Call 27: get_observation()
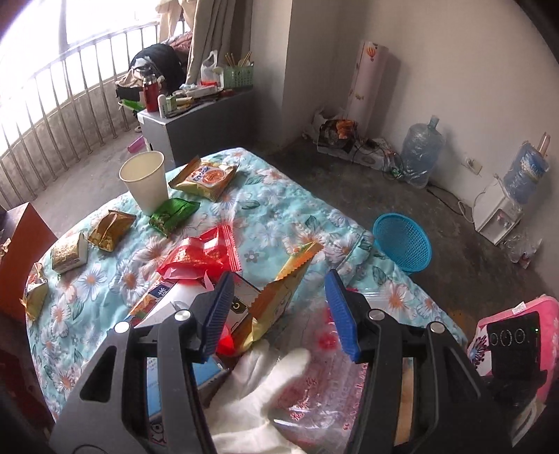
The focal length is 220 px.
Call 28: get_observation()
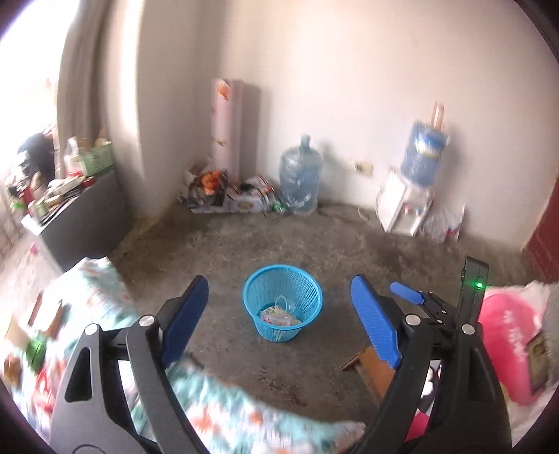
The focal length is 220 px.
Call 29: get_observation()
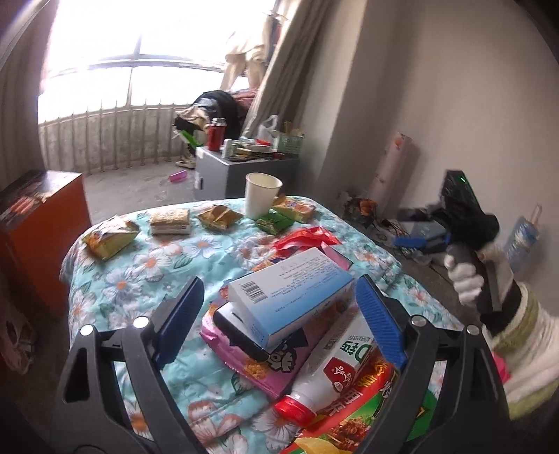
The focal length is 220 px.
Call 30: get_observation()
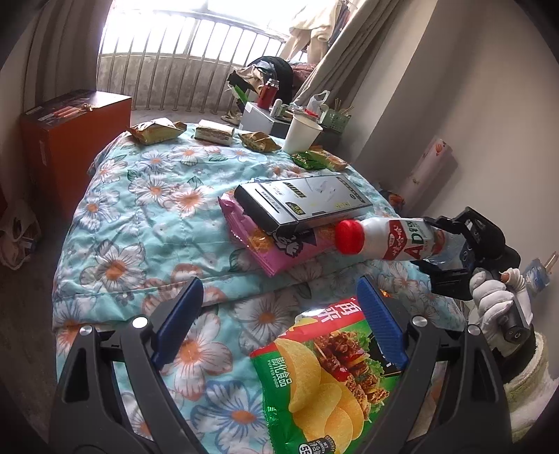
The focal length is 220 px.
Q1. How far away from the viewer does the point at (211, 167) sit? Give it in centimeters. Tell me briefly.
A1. It's about 29.9 cm away.

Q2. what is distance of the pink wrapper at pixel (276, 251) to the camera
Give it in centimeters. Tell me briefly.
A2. I'd say 19.9 cm.

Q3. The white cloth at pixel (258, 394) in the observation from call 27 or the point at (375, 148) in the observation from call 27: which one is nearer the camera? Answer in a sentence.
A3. The white cloth at pixel (258, 394) in the observation from call 27 is nearer.

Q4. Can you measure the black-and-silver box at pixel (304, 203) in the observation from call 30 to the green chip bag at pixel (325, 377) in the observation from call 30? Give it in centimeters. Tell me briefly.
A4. It comes to 18.4 cm.

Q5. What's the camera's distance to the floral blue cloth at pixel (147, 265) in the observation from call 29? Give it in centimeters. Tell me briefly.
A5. About 26.0 cm from the camera.

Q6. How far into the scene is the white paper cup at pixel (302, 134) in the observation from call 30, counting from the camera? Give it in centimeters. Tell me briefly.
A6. Roughly 42.6 cm.

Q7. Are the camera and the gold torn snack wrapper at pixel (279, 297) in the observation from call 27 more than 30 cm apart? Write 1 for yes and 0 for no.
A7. 0

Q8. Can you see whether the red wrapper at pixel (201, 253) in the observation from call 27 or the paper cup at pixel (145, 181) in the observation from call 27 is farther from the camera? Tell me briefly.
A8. The paper cup, by depth.

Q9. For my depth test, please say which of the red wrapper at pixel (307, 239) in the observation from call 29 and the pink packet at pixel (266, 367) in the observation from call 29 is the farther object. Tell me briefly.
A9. It would be the red wrapper.

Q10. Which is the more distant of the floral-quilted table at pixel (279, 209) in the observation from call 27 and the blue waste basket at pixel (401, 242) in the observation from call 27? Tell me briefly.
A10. The more distant is the blue waste basket.

